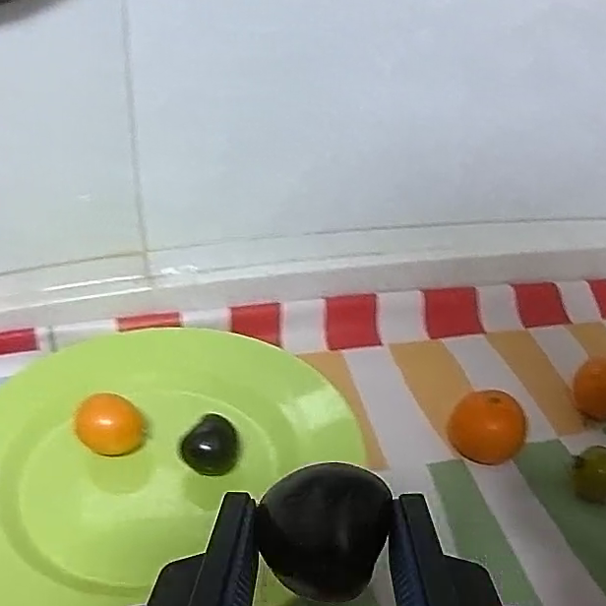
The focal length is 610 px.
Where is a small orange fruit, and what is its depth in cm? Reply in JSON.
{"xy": [485, 428], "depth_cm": 30.1}
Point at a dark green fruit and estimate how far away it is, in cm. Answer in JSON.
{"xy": [321, 525], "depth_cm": 10.9}
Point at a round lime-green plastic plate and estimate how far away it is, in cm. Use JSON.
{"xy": [53, 534], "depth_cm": 25.8}
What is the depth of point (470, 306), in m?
0.425
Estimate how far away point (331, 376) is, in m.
0.372
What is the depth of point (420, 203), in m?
0.404
